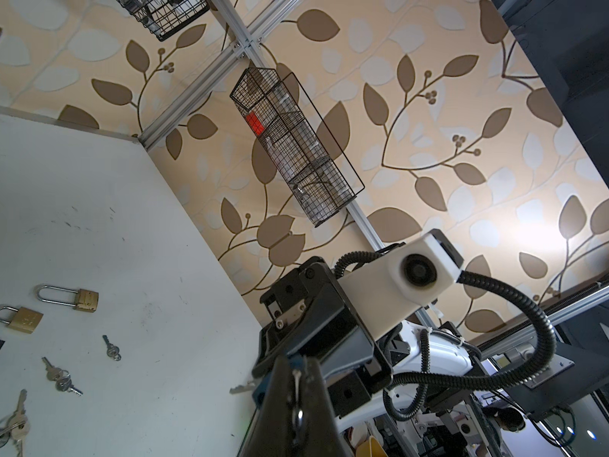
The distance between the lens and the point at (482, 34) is 636 millimeters.
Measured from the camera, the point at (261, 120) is 620 millimeters away.
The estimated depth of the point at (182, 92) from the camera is 725 millimeters.
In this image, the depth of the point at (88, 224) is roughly 455 millimeters.
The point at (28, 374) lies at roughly 291 millimeters from the camera.
